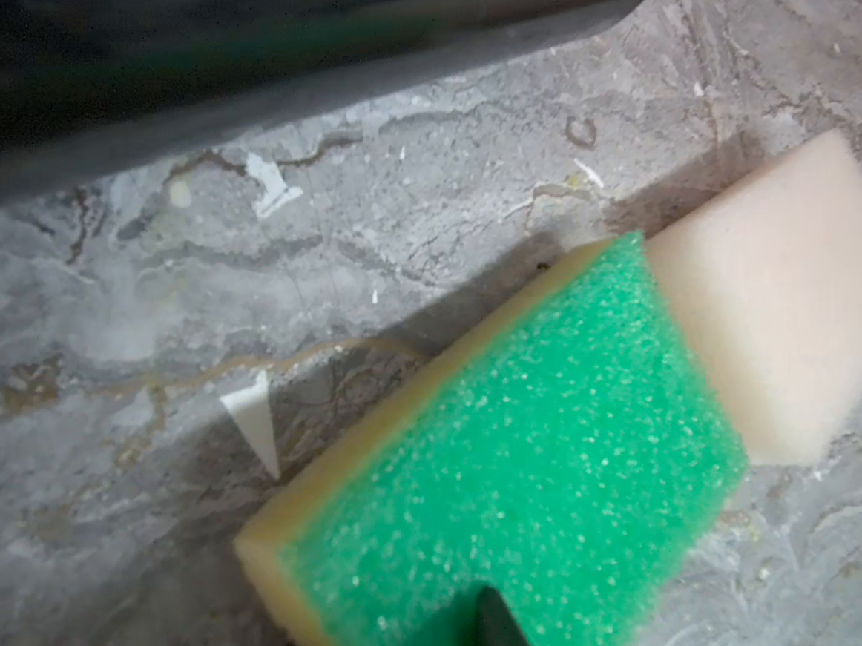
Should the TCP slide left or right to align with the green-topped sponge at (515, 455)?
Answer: right
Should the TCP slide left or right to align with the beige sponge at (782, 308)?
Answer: right
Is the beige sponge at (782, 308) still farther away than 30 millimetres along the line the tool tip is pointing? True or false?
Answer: true
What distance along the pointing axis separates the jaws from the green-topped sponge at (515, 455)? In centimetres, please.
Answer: 1.5 centimetres
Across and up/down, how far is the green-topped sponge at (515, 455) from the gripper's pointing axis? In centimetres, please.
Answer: right by 2.2 centimetres; up by 2.3 centimetres
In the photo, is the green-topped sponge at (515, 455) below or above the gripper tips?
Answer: above
